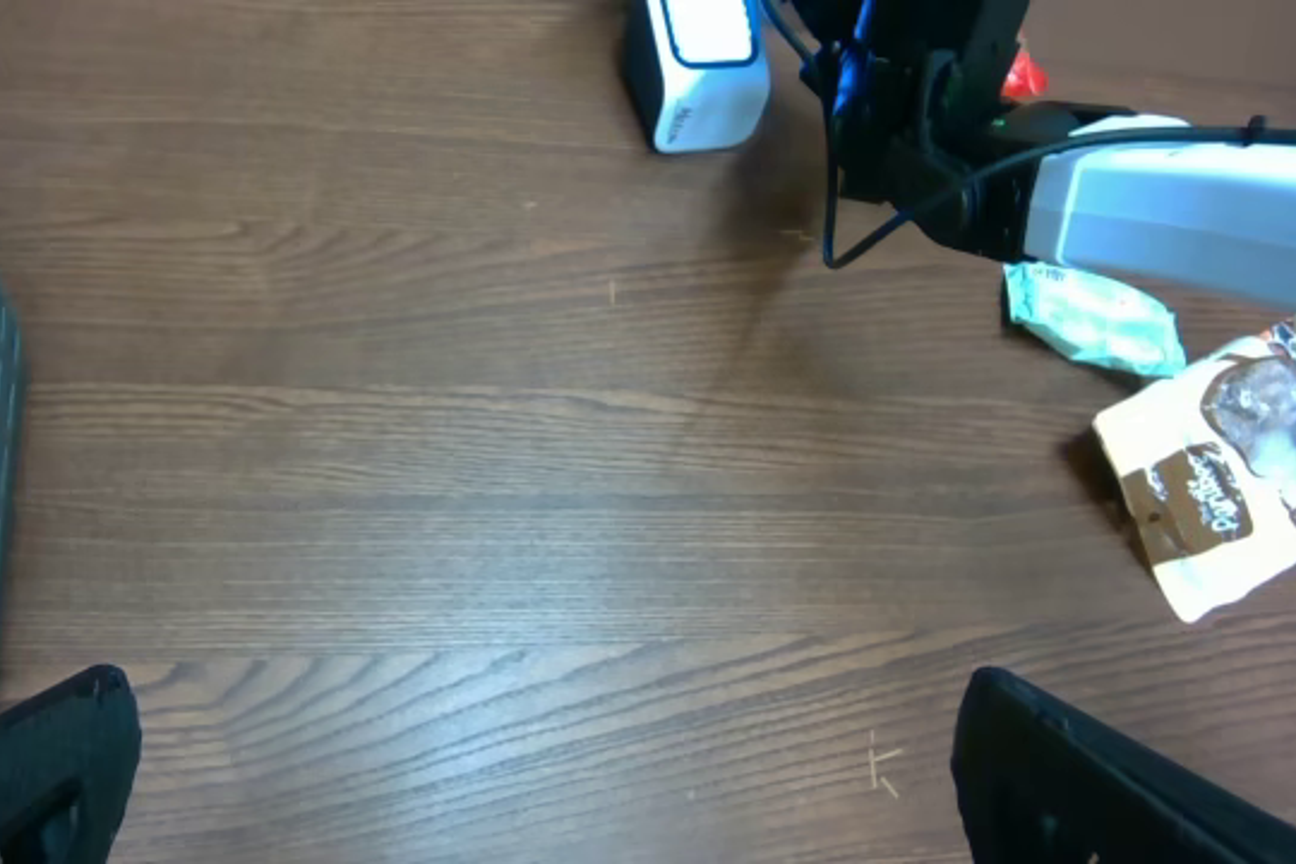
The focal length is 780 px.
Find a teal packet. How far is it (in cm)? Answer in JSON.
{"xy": [1088, 313], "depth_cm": 58.5}
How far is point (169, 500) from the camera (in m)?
0.433
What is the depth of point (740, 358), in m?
0.544
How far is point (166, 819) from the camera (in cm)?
37.3
